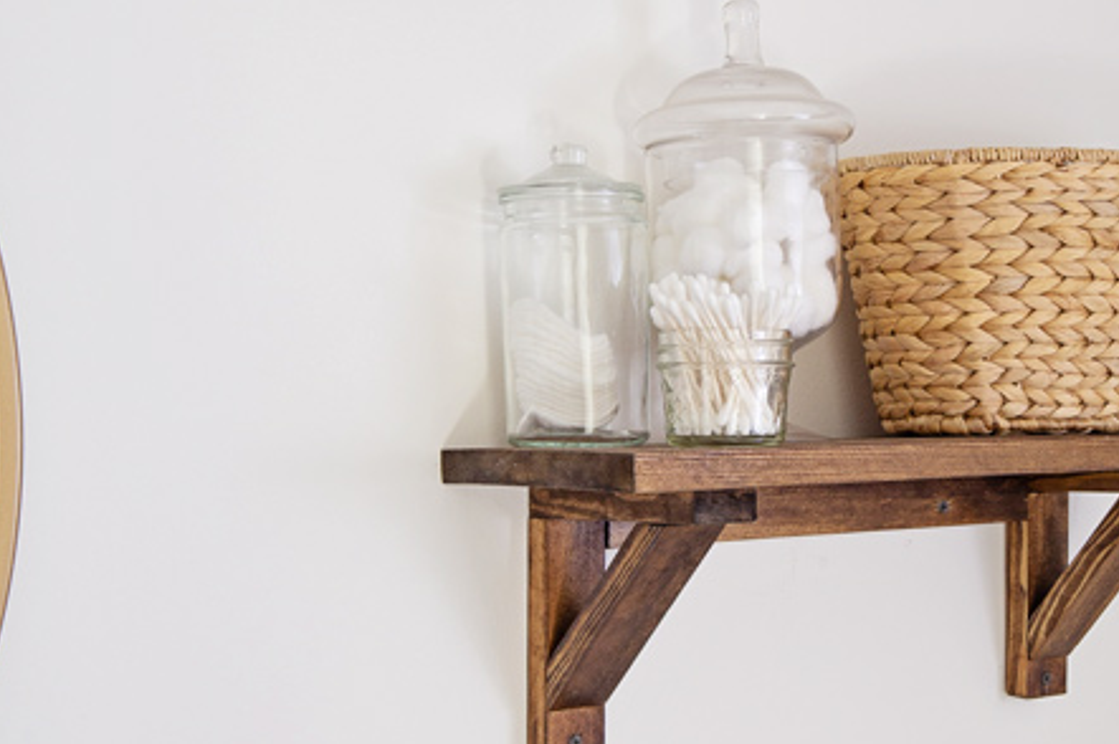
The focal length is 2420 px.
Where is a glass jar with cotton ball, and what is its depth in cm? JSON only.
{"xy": [737, 239], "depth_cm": 115.5}
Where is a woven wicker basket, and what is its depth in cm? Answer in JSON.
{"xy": [1051, 284], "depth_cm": 122.9}
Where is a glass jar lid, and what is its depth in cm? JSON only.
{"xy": [745, 94], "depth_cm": 118.3}
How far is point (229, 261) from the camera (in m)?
1.142
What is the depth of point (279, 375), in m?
1.161
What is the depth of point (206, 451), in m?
1.144
